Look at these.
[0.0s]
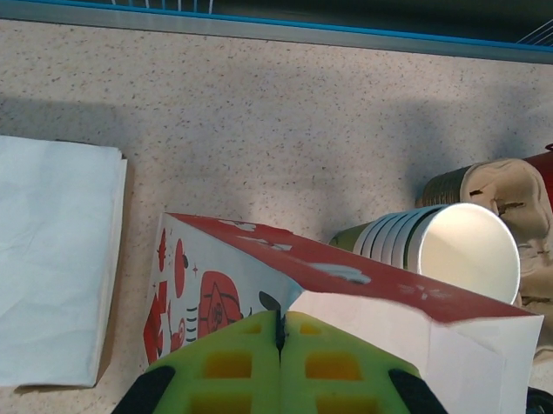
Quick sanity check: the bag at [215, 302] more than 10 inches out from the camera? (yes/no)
No
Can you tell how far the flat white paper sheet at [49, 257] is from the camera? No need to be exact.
Approximately 11 inches
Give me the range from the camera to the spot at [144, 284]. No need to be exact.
Approximately 14 inches
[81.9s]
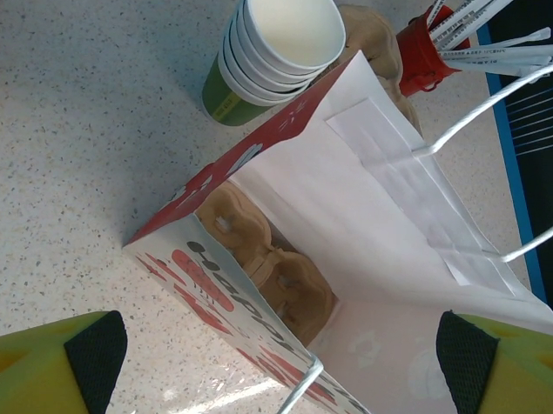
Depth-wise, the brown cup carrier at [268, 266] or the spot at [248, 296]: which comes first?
The spot at [248, 296]
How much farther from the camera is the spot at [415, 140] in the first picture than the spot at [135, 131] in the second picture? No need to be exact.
4 inches
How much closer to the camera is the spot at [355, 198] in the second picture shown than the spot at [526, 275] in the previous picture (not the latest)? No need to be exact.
6 inches
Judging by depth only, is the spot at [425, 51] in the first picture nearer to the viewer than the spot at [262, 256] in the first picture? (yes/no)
No
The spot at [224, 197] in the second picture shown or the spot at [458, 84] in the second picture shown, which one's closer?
The spot at [224, 197] in the second picture shown
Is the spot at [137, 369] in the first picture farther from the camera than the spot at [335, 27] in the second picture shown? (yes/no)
Yes
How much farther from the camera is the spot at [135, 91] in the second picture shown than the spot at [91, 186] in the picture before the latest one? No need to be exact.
3 inches
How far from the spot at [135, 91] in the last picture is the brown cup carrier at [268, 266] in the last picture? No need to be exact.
Approximately 9 inches
